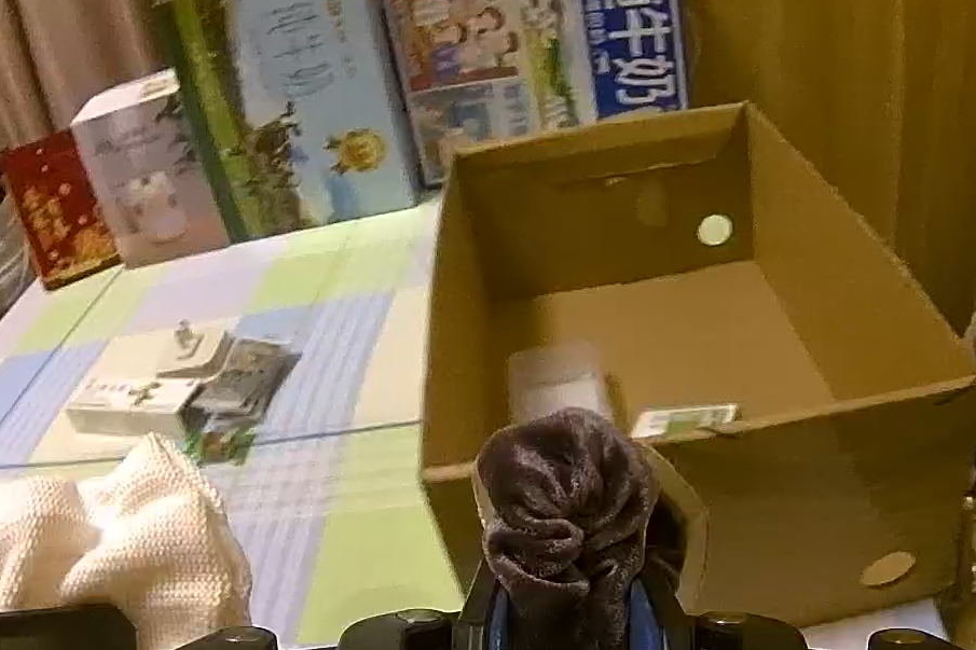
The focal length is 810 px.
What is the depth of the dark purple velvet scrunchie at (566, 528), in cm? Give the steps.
Physical span ~ 2.5 cm
Edges: (500, 584), (649, 549)
Span in the image = sqrt((649 - 500)**2 + (584 - 549)**2) = 153 px
Depth = focal length * physical span / span in the image = 810 * 2.5 / 153 = 13.2 cm
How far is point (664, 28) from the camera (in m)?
0.696
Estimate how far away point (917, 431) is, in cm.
28.1
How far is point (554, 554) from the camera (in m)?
0.129
